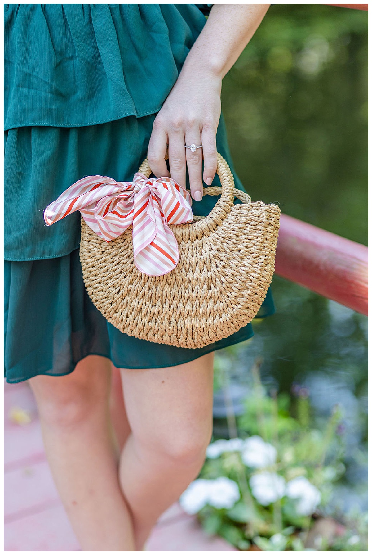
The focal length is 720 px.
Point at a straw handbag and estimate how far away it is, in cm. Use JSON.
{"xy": [196, 277], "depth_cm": 89.8}
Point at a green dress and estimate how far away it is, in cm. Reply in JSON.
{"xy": [73, 140], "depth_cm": 93.3}
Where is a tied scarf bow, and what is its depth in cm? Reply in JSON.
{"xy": [128, 212], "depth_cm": 91.4}
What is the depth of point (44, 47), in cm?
92.0
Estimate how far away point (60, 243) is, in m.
0.949
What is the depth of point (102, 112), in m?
0.928
